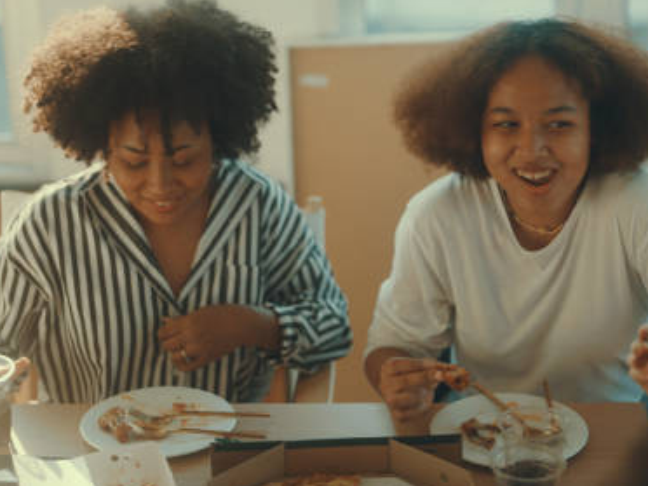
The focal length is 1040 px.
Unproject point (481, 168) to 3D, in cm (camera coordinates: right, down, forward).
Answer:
(30, -14, 195)

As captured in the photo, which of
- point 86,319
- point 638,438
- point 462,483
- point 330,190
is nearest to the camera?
point 638,438

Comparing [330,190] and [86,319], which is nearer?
[86,319]

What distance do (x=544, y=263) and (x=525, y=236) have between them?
74 mm

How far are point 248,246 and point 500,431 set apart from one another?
62cm

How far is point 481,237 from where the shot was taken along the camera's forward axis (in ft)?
6.20

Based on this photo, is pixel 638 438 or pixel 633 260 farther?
pixel 633 260

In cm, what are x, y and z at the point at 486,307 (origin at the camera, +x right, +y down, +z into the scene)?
(29, 12, 186)

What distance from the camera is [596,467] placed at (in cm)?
141

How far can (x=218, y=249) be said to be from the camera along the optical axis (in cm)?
185

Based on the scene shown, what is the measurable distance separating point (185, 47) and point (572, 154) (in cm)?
69

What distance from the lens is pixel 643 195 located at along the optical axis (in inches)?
71.8

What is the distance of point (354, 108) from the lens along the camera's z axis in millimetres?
2778

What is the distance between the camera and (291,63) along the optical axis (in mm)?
2785

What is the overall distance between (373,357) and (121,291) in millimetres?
456

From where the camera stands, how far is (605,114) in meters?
1.88

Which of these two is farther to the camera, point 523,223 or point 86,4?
point 86,4

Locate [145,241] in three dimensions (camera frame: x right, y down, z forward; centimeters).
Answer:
(-31, 0, 181)

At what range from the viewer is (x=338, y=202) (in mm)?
2825

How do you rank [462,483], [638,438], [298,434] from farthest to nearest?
[298,434]
[462,483]
[638,438]

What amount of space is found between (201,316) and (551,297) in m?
0.62

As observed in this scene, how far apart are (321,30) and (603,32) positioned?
1128mm

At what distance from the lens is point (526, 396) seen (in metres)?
1.61
